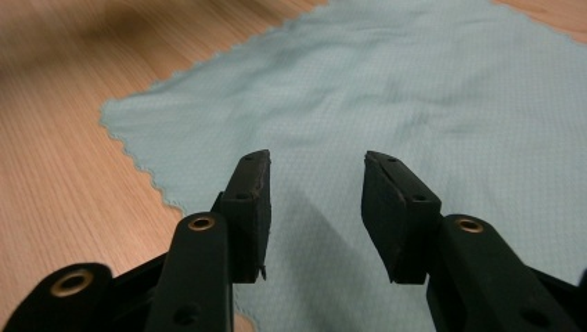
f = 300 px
Guess how far the cloth located at <386, 89> is from the lens. Tell me briefly. The depth is 17.1 centimeters.
Guess how far the spot at pixel <478, 15> is from the lens. Tell me briefly. The depth is 20.8 centimeters.
Guess how far the spot at pixel <168, 21> is from the lens. Tell me briefly. The depth is 21.7 centimeters.
Guess how far the spot at pixel <119, 205> is from the lens. Tell me briefly. The depth is 13.6 centimeters.
